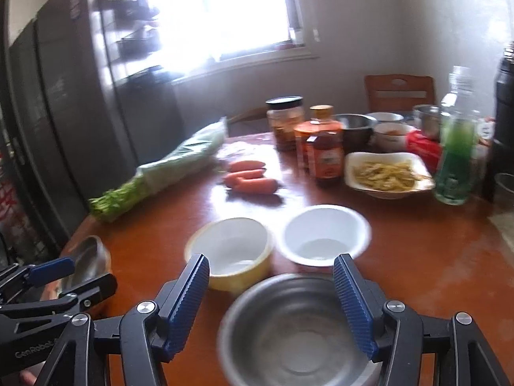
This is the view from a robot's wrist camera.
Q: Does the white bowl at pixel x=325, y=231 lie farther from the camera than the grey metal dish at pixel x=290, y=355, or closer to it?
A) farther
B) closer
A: A)
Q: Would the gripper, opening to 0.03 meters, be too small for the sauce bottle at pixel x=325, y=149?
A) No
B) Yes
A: B)
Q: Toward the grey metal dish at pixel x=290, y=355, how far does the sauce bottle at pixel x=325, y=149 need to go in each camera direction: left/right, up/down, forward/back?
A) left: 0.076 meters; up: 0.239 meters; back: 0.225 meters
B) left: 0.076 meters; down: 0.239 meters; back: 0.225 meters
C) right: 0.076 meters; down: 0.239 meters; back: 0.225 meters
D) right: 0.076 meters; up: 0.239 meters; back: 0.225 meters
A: B)
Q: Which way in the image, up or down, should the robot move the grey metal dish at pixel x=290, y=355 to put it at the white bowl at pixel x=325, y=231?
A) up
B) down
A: A)
